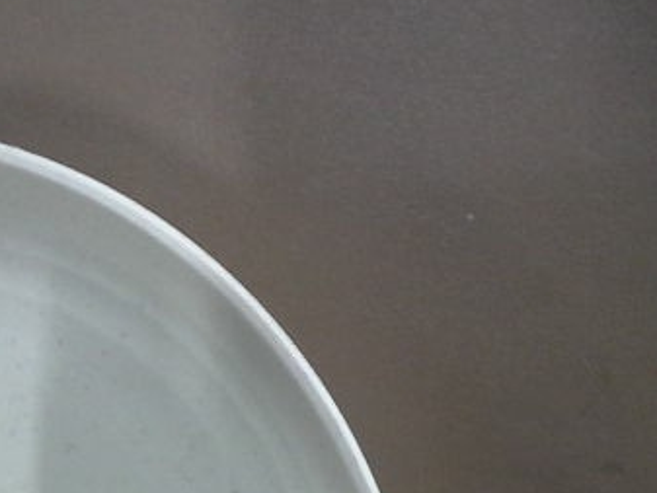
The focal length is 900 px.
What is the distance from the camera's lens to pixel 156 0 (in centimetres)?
18.3

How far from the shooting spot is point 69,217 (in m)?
0.172

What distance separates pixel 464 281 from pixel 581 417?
3.4 centimetres

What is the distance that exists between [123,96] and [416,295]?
71mm

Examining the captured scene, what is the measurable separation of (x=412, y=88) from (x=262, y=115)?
0.030 metres

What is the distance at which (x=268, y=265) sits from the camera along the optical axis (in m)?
0.180

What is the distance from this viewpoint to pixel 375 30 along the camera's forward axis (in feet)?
0.584

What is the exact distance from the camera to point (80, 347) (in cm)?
18.0

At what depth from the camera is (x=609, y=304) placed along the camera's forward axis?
17.2cm

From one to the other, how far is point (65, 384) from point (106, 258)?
0.028 m

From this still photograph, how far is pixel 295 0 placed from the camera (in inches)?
7.07

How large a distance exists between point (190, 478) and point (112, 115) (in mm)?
74

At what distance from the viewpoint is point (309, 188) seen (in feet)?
0.588

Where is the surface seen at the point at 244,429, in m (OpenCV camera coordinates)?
(-0.016, 0.035, 0.173)

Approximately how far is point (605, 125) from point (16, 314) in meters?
0.121

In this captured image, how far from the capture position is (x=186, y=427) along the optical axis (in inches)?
6.97

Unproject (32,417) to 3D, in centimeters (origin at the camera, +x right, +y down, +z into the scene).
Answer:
(-5.8, 3.4, 18.2)

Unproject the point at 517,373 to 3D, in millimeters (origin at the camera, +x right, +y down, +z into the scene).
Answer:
(37, 25, 174)
